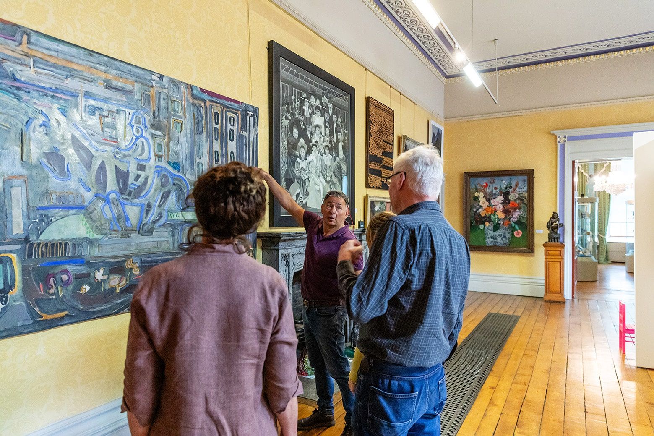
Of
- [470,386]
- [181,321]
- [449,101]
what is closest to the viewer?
[181,321]

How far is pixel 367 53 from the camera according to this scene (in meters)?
6.11

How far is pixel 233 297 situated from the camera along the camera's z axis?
1.23 meters

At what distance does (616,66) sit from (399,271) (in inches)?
367

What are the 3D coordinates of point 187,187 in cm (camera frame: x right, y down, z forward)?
(-105, -23, 315)

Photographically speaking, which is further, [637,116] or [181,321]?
[637,116]

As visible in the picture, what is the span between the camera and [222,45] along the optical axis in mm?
3545

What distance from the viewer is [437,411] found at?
1878mm

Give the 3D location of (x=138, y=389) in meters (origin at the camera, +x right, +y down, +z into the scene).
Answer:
(-0.55, 0.50, 1.23)

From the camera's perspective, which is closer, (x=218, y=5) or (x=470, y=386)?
(x=218, y=5)

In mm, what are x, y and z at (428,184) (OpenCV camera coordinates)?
(433, -146, 1790)

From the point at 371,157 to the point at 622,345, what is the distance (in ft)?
13.3

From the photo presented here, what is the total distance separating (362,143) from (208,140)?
3192mm

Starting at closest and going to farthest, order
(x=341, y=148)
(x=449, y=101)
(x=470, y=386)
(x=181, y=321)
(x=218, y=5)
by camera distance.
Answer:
(x=181, y=321) → (x=218, y=5) → (x=470, y=386) → (x=341, y=148) → (x=449, y=101)

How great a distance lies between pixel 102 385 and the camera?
2.62m

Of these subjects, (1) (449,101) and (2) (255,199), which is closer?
(2) (255,199)

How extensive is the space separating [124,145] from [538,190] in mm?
8801

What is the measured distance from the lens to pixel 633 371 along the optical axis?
4.64 metres

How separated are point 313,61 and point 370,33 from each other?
1.77 metres

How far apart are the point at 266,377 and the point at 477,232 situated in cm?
921

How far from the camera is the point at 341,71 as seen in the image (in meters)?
5.49

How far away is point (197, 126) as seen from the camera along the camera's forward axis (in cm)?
322

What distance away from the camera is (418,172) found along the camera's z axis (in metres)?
1.79
